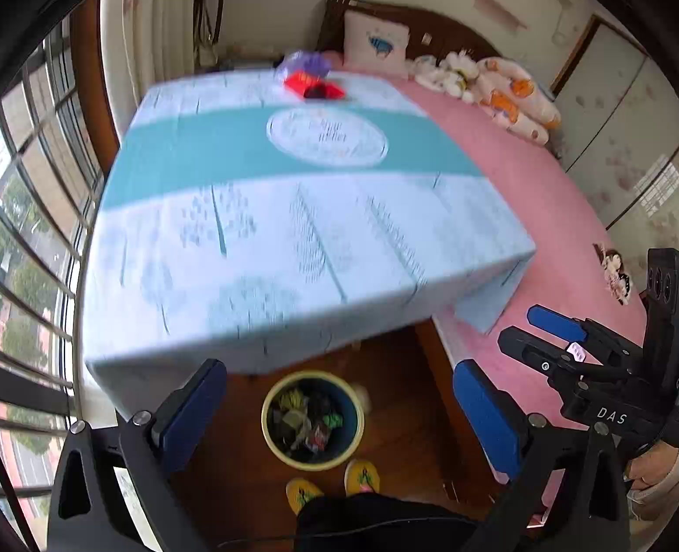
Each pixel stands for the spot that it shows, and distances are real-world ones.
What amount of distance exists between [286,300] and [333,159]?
23.0cm

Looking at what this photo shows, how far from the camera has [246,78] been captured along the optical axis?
482 mm

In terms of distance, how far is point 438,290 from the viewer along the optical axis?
1.065 ft

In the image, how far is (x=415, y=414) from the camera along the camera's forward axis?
834 mm

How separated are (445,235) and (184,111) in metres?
0.498

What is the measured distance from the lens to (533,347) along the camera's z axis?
5.01 inches

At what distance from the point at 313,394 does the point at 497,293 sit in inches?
21.94

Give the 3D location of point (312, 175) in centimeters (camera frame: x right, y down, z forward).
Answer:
(-3.6, -13.3, 33.6)

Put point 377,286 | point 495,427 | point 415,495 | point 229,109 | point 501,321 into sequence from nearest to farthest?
point 495,427 → point 377,286 → point 229,109 → point 501,321 → point 415,495

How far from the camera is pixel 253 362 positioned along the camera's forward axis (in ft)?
0.996

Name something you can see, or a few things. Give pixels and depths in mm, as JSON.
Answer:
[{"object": "red wrapper", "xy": [314, 88], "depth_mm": 433}, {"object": "pink bed", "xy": [548, 199], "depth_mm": 900}]

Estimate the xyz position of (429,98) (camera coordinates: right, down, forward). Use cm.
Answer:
(44.2, -87.9, 106.1)

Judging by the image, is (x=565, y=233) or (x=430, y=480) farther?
(x=565, y=233)

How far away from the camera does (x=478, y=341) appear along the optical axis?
0.558m

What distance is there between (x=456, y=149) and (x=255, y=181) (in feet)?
1.417

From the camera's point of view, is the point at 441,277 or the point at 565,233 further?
the point at 565,233

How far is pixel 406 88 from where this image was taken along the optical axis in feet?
3.422

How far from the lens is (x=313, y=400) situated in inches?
27.97
